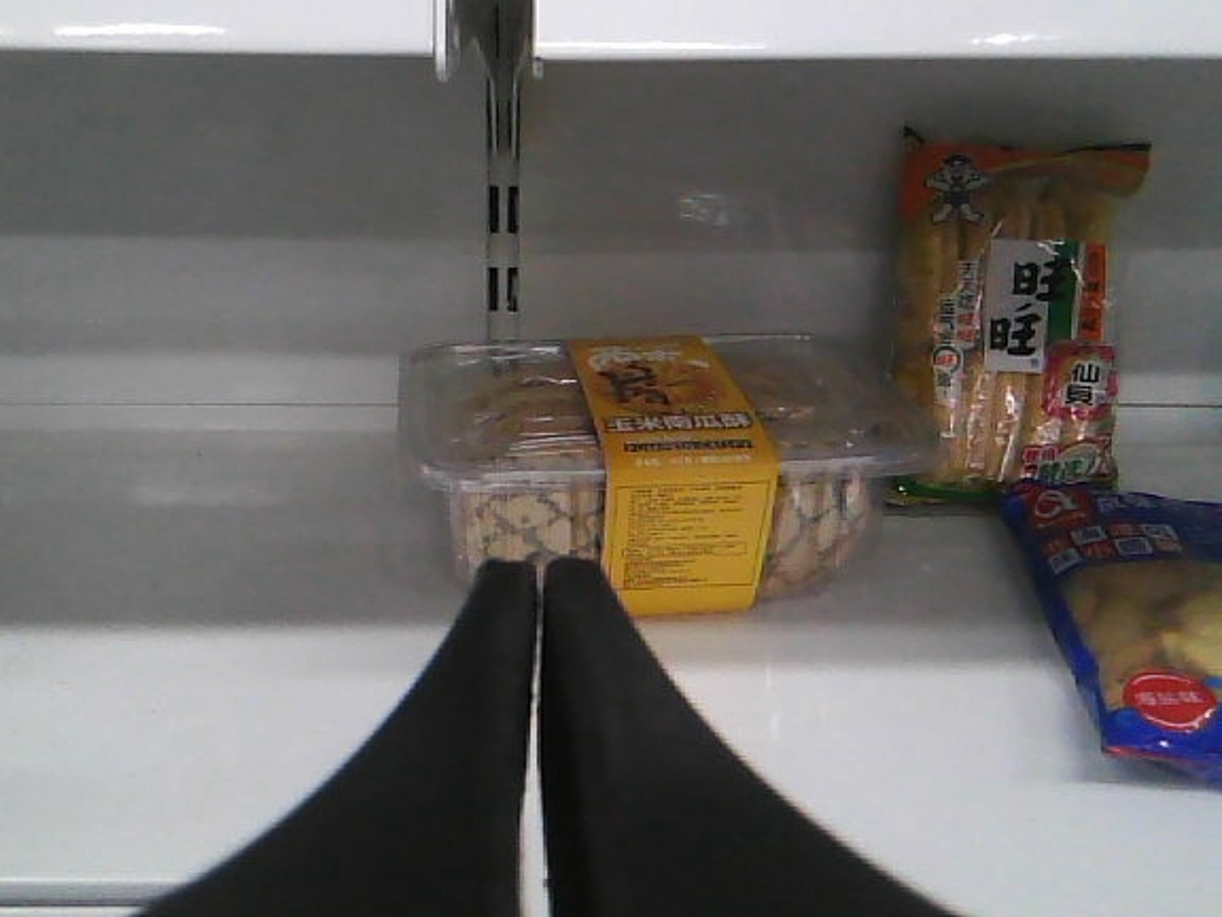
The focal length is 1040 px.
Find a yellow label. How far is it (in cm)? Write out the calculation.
Position in the image: (692, 461)
Endpoints: (607, 483), (777, 455)
Span in the image = √((777 − 607)² + (483 − 455)²) = 172 px
Actual span ≈ 7.2 cm
Distance from the camera = focal length × actual span / span in the image = 1040 × 7.2 / 172 = 43.5 cm
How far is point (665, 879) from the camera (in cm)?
6.1
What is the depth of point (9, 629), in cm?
47.9
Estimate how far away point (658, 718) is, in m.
0.083
